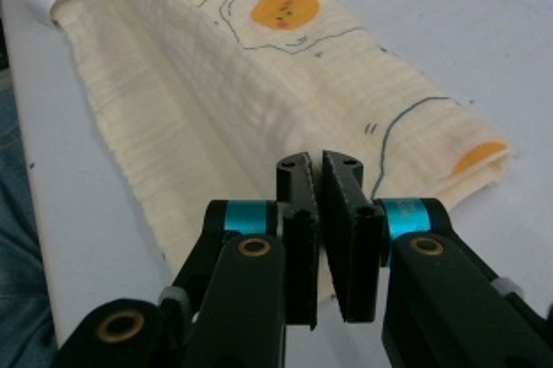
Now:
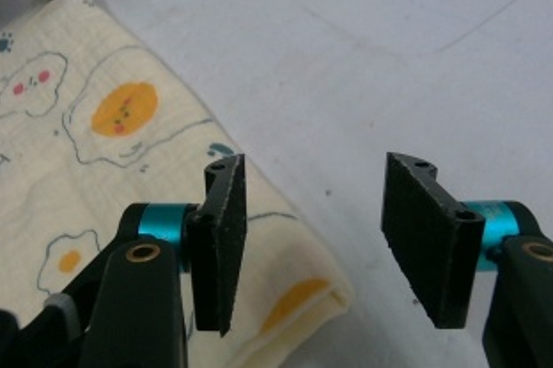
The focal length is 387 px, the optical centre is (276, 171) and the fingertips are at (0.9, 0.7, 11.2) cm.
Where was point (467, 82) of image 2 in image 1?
out of view
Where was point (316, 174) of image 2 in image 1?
[460, 86]
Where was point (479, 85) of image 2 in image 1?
out of view
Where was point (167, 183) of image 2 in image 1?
[343, 67]
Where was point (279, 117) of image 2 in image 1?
[422, 40]
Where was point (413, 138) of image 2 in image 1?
[546, 70]
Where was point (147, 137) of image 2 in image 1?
[314, 32]
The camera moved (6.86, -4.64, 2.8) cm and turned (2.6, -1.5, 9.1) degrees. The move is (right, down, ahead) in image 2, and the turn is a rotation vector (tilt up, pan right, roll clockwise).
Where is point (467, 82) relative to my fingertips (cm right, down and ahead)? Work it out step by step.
Match in image 1: out of view, so can't triangulate
Estimated depth ≈ 15.7 cm
Right of the camera = (x − centre x) × depth ÷ focal length = (467 − 276) × 15.7 ÷ 387 = 7.7 cm
Down from the camera = (y − centre y) × depth ÷ focal length = (82 − 171) × 15.7 ÷ 387 = -3.6 cm
From the fingertips = (right, down, depth) − fingertips = (7.7, -3.6, 15.7) − (0.9, 0.7, 11.2) = (6.8, -4.3, 4.5) cm
If I closed now, would that point be between the fingertips? no
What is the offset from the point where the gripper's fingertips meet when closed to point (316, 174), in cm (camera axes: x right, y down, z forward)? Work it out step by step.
Match in image 1: (460, 86)
Lens distortion: small
Without the rotation = (460, 86) rotated by (-2.6, 1.5, -9.1) degrees = (456, 74)
Disparity in x = 456 − 316 = 140 px
Pixels from centre = 456 − 276 = 180 px
Depth = (focal length × move right − pixels from centre × move ahead) ÷ disparity = (387 × 6.86 − 180 × 2.8) ÷ 140 = (2654.82 − 504) ÷ 140 = 2150.82 ÷ 140 = 15.4 cm
Right of the camera = (x − centre x) × depth ÷ focal length = (316 − 276) × 15.4 ÷ 387 = 1.6 cm
Down from the camera = (y − centre y) × depth ÷ focal length = (174 − 171) × 15.4 ÷ 387 = 0.1 cm
From the fingertips = (right, down, depth) − fingertips = (1.6, 0.1, 15.4) − (0.9, 0.7, 11.2) = (0.7, -0.6, 4.2) cm
If I closed now, would that point be between the fingertips? no
